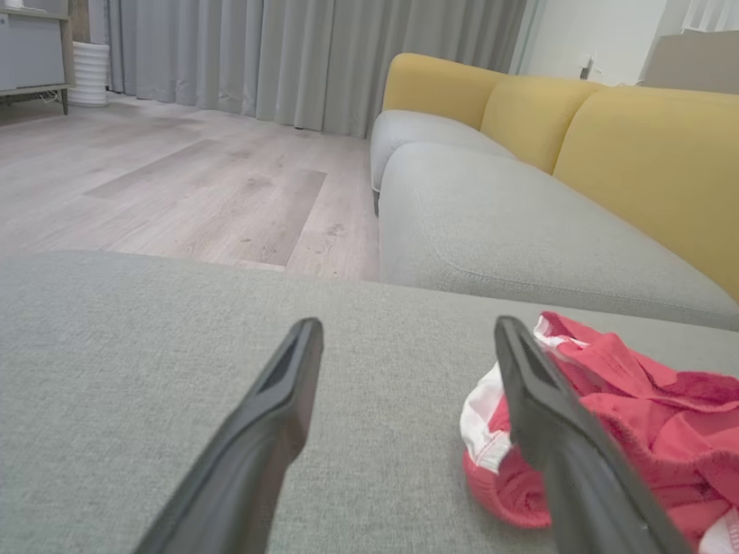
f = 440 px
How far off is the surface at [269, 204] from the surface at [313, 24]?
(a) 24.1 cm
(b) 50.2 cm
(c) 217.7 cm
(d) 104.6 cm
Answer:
c
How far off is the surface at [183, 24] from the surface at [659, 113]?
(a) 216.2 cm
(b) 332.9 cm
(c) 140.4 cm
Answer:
b
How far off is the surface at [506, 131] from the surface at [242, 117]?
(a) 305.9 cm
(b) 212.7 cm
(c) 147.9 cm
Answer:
b
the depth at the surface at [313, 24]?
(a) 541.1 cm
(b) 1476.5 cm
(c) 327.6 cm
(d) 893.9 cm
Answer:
c
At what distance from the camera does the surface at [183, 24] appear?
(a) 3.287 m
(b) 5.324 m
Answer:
a
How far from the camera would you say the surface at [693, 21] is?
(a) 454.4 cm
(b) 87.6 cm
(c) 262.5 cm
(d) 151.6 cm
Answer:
d
